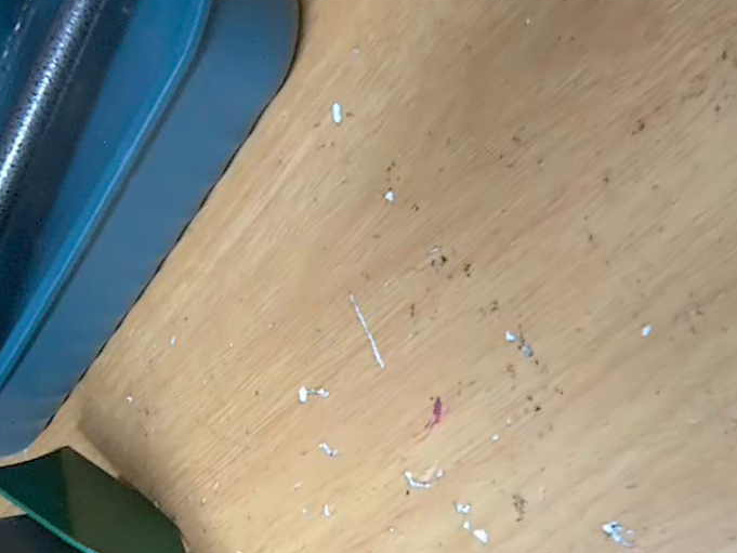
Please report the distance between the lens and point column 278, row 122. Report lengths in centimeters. Somewhere near 33.3 cm.
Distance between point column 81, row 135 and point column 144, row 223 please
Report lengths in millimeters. Around 118 mm, point to point.
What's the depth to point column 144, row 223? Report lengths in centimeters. About 33.4 cm.
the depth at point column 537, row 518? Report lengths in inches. Somewhere near 9.7 in.
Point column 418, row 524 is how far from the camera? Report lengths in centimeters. 27.2 cm from the camera.
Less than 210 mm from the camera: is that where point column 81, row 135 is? no
